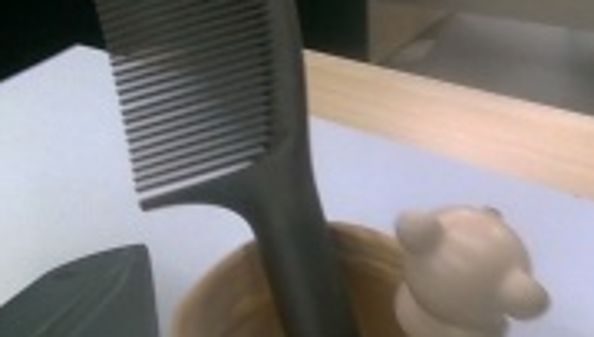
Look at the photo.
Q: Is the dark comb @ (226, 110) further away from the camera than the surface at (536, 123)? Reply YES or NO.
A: NO
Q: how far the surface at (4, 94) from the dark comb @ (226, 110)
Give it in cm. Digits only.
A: 36.8
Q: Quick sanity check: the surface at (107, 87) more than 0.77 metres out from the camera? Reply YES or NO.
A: NO
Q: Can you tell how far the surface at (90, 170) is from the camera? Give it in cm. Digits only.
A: 40.8
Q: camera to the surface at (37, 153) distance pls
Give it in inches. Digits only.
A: 17.1
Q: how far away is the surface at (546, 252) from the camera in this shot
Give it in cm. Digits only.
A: 27.9
